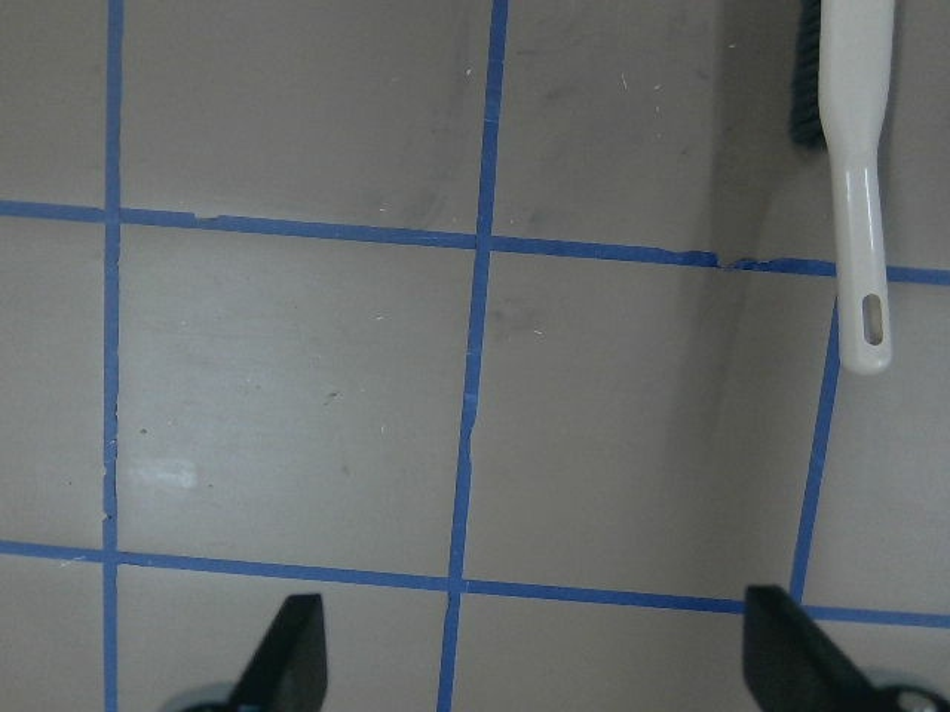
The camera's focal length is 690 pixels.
How long is a straight line from the fingertips to the glossy cream brush handle?
(a) 37.4 cm
(b) 59.6 cm
a

